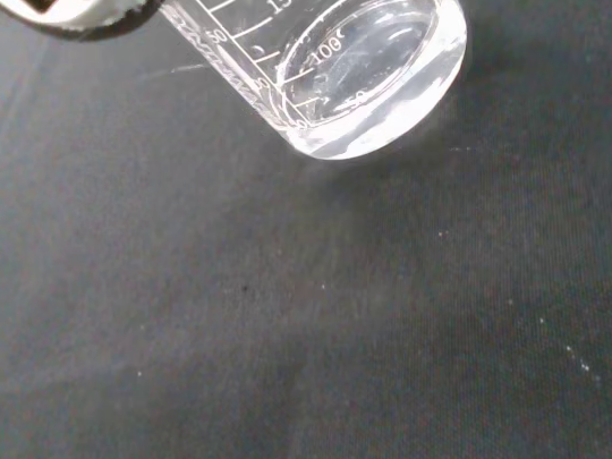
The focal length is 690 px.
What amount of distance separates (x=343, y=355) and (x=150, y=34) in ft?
0.744

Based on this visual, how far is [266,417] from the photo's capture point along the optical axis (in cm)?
16.7

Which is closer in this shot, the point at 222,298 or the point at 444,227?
the point at 444,227

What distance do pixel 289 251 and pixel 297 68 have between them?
50 millimetres

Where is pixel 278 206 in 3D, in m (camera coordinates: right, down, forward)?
(-0.008, -0.007, 0.207)

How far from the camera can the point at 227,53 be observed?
17.0cm

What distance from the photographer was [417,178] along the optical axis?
0.179 metres

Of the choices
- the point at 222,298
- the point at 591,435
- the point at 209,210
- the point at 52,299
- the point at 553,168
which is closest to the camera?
the point at 591,435

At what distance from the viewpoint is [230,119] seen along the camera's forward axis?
0.250m

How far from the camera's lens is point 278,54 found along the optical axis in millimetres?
171

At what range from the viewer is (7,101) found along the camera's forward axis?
408 millimetres

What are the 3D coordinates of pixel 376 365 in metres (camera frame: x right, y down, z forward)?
(0.016, 0.031, 0.156)

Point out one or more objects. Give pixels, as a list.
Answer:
- beaker (357, 61)

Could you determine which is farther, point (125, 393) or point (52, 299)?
point (52, 299)

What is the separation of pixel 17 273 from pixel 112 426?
0.113 m

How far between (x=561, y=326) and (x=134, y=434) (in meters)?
0.118

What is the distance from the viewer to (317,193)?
7.84 inches

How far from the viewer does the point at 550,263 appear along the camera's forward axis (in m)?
0.144
